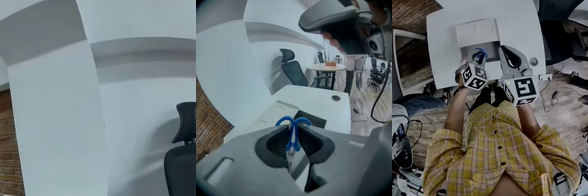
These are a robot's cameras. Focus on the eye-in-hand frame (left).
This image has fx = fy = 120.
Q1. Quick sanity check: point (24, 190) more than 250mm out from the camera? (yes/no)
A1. yes

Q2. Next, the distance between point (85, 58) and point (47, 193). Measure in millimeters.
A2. roughly 651mm

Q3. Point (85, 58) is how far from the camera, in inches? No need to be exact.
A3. About 22in from the camera.

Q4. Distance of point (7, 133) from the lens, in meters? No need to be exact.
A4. Somewhere near 0.66m.

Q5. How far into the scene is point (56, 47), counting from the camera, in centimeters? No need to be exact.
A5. Depth: 56cm.

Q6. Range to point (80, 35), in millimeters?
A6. About 556mm.

